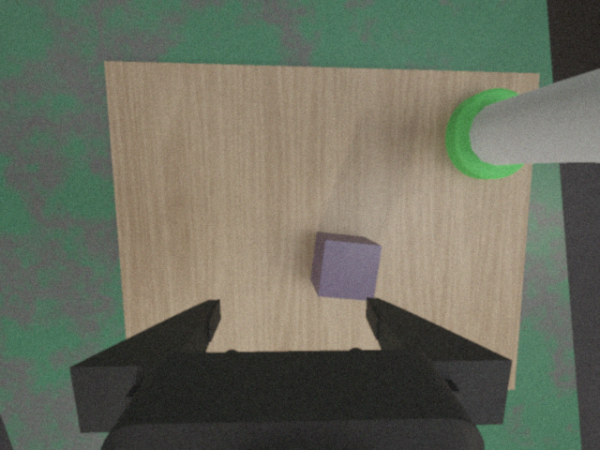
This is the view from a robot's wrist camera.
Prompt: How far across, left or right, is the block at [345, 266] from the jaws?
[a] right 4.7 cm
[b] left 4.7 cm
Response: a

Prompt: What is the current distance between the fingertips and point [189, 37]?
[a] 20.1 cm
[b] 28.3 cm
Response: b

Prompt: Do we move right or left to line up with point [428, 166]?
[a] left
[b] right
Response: b

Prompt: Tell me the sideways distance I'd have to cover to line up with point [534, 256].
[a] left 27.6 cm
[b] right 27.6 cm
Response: b

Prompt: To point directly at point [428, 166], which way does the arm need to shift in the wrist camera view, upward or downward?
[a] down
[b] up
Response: b

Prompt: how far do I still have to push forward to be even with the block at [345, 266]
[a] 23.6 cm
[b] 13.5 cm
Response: b

